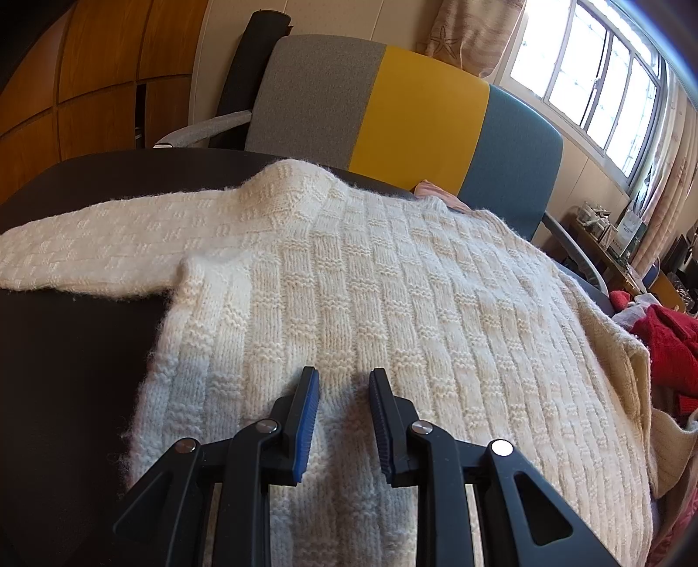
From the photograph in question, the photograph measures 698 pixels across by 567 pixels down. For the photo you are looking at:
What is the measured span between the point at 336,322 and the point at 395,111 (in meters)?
0.812

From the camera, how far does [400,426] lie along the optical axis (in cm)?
8.3

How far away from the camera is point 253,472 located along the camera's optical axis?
57 millimetres

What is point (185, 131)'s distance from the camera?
0.481m

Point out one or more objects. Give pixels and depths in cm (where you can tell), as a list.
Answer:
- cream knitted sweater (349,284): 16.5 cm
- dark table (66,349)

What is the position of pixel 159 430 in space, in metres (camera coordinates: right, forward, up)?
(-0.073, 0.080, -0.051)

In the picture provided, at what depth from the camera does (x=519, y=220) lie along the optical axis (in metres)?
0.796

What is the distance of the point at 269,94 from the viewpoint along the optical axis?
67.4 centimetres

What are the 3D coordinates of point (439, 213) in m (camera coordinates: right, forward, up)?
(0.109, 0.277, 0.098)

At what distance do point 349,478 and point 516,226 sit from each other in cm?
102.2

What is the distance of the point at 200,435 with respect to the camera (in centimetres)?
8.7

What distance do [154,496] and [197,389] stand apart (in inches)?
2.24

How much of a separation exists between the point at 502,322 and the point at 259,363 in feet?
0.555

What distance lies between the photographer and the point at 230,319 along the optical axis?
12.3 centimetres

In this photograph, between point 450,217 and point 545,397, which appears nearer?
point 545,397

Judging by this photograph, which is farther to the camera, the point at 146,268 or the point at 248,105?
the point at 248,105

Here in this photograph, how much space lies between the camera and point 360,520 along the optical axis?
0.080 meters

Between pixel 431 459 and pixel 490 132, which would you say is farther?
pixel 490 132
